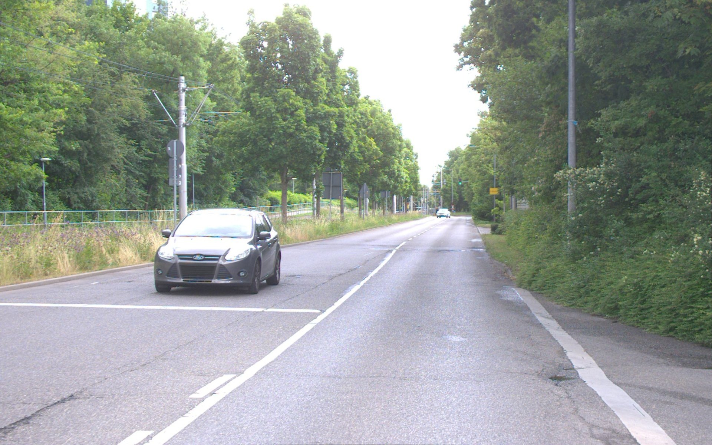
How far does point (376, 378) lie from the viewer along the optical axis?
38.0 feet

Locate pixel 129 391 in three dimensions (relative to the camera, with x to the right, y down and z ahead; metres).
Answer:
(-1.85, 1.43, 10.50)

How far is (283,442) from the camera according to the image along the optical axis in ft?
27.3

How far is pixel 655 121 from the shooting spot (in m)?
20.4

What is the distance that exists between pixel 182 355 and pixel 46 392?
3029mm

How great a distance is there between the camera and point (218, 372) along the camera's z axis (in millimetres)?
11784

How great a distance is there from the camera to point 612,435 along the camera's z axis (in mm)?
8757

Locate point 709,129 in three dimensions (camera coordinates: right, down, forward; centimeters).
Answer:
(563, -139, 2008)

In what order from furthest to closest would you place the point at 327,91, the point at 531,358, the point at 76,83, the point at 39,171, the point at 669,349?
the point at 39,171 > the point at 76,83 > the point at 327,91 > the point at 669,349 > the point at 531,358

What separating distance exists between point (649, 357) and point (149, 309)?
8.08 metres

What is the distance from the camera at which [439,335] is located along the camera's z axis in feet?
51.6

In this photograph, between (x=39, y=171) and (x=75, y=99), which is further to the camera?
(x=39, y=171)

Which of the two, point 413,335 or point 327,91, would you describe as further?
point 327,91

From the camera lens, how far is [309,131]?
186 feet

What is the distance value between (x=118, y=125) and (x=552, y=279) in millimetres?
52335

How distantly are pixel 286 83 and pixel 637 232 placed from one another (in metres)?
40.5

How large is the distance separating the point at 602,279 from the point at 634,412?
10.2 meters

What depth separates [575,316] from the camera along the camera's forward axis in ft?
61.9

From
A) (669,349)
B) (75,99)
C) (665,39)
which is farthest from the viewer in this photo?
(75,99)

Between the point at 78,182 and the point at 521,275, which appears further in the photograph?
the point at 78,182

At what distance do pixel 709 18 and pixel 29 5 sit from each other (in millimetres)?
48405

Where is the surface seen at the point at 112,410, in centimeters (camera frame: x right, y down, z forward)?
(-182, 144, 956)

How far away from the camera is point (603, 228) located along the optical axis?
21181mm
